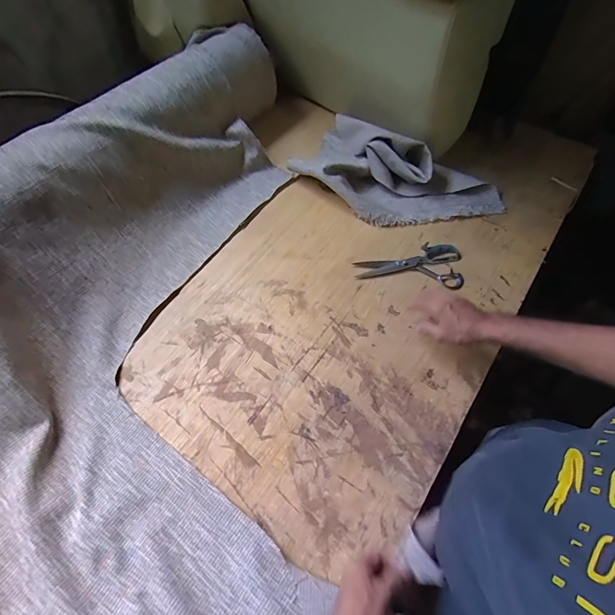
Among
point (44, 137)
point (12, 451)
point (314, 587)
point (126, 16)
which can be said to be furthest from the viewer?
point (126, 16)

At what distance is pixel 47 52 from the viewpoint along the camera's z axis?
91.1cm

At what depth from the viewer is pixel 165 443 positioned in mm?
634

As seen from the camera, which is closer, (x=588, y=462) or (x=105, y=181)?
(x=588, y=462)

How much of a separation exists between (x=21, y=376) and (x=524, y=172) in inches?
52.17

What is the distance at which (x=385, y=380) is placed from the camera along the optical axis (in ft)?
2.253

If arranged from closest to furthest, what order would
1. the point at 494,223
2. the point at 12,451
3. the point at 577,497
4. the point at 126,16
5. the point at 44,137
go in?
the point at 577,497
the point at 12,451
the point at 44,137
the point at 494,223
the point at 126,16

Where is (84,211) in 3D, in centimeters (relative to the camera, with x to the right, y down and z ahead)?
(-45.8, -19.8, 73.0)

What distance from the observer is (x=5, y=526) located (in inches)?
22.08

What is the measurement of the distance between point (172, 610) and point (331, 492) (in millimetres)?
278

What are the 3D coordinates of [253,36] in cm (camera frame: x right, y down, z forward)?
(-13.3, -66.8, 87.5)

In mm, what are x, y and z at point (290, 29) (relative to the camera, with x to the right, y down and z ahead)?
(-41, -682, 872)

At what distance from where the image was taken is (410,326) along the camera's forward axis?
0.734 m

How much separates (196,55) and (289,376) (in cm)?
76.7

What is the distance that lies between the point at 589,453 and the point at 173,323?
2.260 feet

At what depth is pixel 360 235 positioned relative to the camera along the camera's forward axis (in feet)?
2.772

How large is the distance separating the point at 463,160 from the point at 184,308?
91.0 cm

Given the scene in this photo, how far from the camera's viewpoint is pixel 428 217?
85.9 cm

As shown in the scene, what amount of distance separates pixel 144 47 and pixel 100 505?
115.5 cm

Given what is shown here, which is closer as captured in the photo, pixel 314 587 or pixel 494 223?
pixel 314 587

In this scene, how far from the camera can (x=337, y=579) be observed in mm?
538

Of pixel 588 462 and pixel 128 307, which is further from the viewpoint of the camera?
pixel 128 307

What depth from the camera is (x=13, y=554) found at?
552 mm
